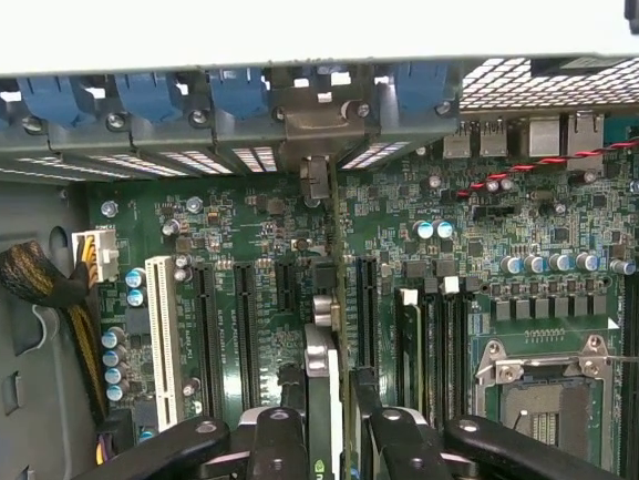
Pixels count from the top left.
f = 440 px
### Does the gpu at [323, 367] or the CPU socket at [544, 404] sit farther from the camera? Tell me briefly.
The CPU socket is deeper.

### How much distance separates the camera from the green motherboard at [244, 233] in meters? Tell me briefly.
It's about 0.219 meters away.

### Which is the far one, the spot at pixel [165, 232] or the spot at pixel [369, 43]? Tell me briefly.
The spot at pixel [165, 232].

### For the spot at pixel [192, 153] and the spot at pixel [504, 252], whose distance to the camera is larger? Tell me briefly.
The spot at pixel [504, 252] is deeper.

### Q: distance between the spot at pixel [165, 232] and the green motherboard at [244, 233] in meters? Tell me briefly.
About 0.038 meters.

